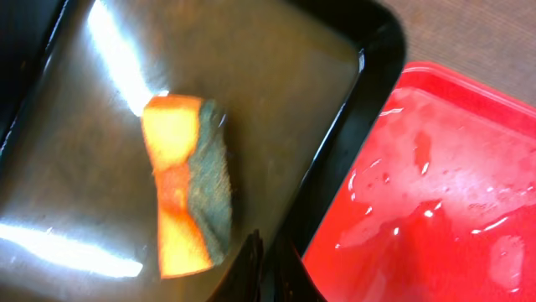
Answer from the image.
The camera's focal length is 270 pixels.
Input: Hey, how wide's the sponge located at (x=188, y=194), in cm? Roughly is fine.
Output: It's about 4 cm across.
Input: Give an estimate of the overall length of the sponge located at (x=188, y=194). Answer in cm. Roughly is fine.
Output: Maybe 8 cm.
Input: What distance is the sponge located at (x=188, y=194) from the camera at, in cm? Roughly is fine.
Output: 13 cm, roughly.
